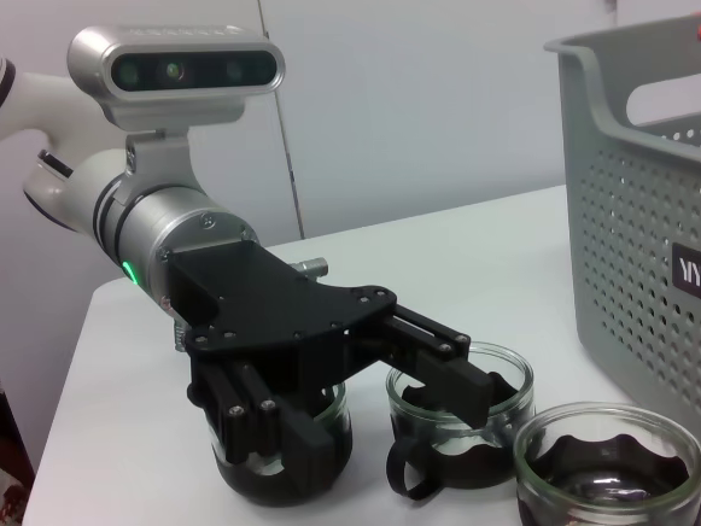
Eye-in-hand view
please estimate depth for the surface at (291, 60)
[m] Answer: Approximately 0.767 m.
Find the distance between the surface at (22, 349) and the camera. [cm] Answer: I'd say 86.8 cm.
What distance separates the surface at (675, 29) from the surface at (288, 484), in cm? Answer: 35.9 cm or so.
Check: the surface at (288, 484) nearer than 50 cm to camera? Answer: yes
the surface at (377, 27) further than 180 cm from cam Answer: no
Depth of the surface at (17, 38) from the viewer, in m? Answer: 0.725 m.
